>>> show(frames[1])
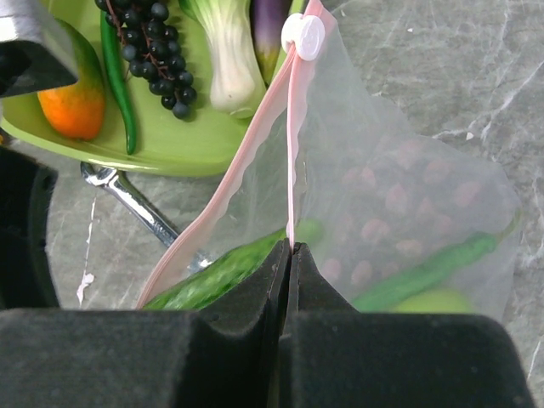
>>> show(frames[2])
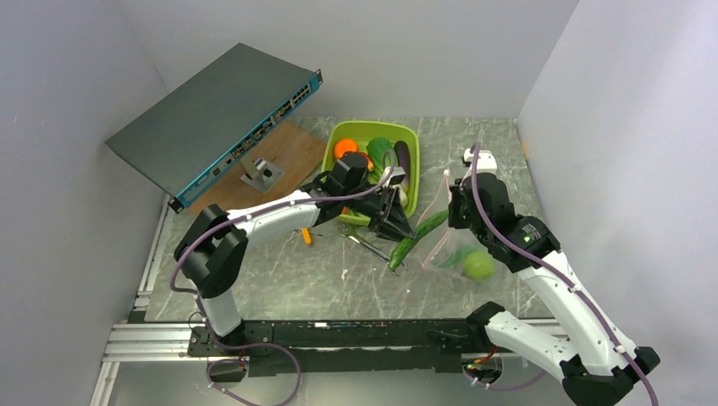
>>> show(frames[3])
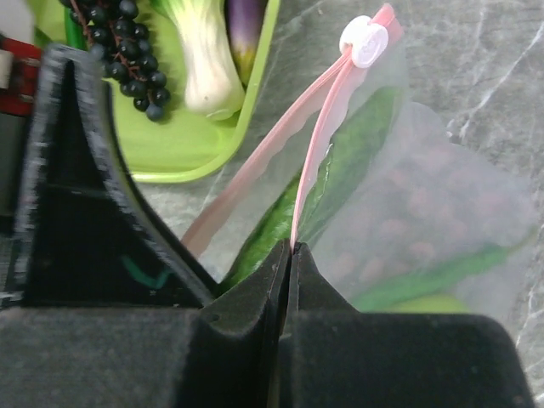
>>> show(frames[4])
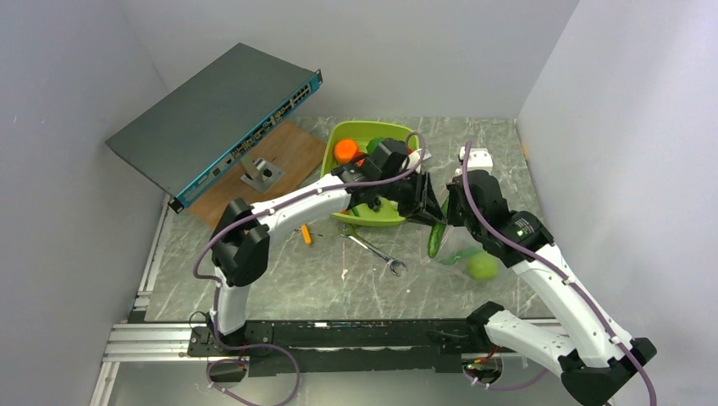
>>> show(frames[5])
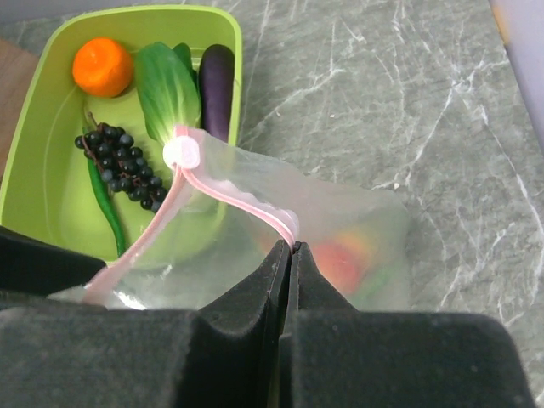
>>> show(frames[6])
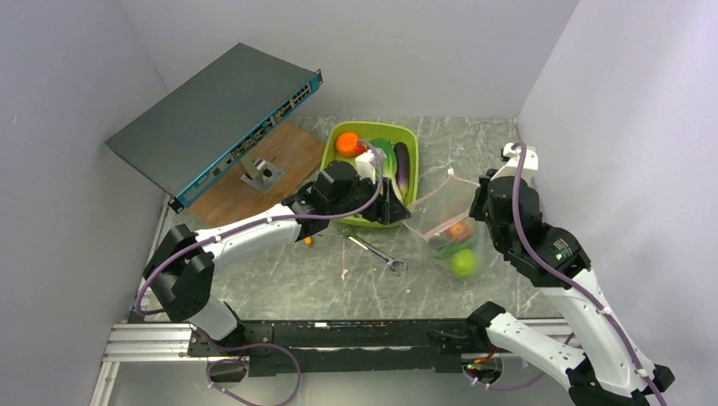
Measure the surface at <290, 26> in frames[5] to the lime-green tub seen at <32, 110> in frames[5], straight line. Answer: approx 38.0cm
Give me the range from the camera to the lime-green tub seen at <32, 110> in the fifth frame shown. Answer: The lime-green tub seen at <32, 110> in the fifth frame shown sits about 50.4cm away.
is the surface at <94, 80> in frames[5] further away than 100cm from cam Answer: No
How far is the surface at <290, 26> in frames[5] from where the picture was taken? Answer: It's about 57.5cm away.
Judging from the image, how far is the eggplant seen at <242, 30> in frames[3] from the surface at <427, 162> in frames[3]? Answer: Somewhere around 23.0cm.
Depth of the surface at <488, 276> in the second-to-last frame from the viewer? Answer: Estimated at 41.5cm.
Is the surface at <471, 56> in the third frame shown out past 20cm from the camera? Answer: Yes
